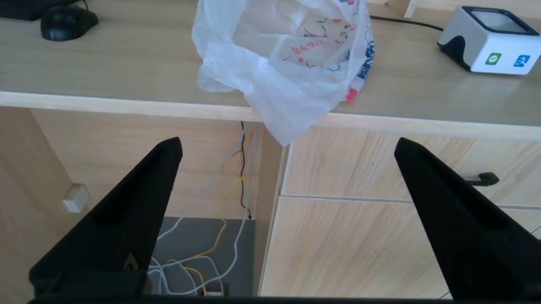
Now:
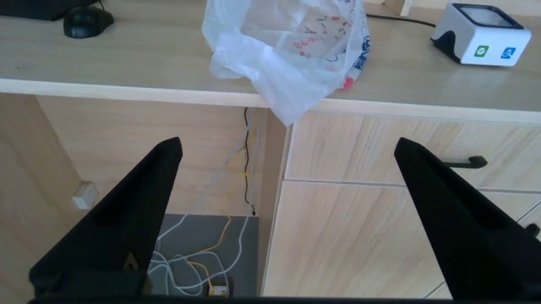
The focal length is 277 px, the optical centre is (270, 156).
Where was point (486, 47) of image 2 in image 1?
[498, 55]
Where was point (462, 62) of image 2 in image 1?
[472, 70]
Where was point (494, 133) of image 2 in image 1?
[507, 149]
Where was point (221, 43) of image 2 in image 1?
[209, 53]
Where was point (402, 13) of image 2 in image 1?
[406, 15]
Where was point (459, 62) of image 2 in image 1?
[469, 70]
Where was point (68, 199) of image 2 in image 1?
[57, 202]
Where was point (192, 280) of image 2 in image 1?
[186, 286]
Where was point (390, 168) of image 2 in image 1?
[394, 184]
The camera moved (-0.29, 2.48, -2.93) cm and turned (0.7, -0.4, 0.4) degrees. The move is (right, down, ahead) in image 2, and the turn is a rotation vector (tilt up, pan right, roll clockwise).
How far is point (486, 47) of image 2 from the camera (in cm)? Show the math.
Same point in image 1: (498, 55)
Lens distortion: small
Corrected for the turn = (498, 55) rotated by (-0.7, 0.4, -0.4) degrees = (500, 57)
Shift in x = 500 - 486 = 14 px
Pixels from centre = 500 - 270 = 230 px
Depth = (focal length * move right - pixels from centre * move ahead) / shift = (277 * (-0.29) - 230 * (-2.93)) / 14 = (-80.33 - (-673.9)) / 14 = 593.57 / 14 = 42.4 cm
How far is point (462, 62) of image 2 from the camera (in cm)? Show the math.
Same point in image 1: (472, 70)
Lens distortion: small
Corrected for the turn = (472, 70) rotated by (-0.7, 0.4, -0.4) degrees = (474, 72)
Shift in x = 474 - 462 = 12 px
Pixels from centre = 474 - 270 = 204 px
Depth = (focal length * move right - pixels from centre * move ahead) / shift = (277 * (-0.29) - 204 * (-2.93)) / 12 = (-80.33 - (-597.72)) / 12 = 517.39 / 12 = 43.1 cm
